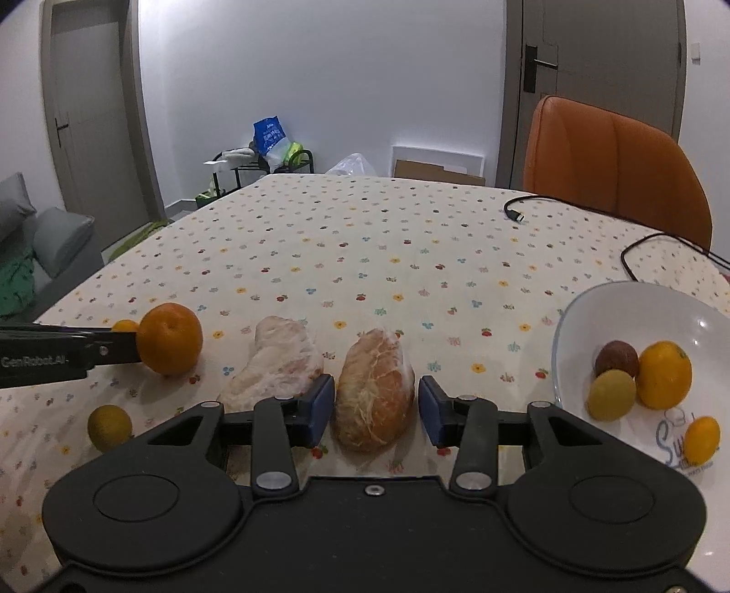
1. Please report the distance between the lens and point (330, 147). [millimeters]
1741 millimeters
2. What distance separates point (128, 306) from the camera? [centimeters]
24 centimeters
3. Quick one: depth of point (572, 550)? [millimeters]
34 millimeters
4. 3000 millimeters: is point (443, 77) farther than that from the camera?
no
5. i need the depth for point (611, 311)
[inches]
7 inches
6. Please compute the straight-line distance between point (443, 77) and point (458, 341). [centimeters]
158 centimeters
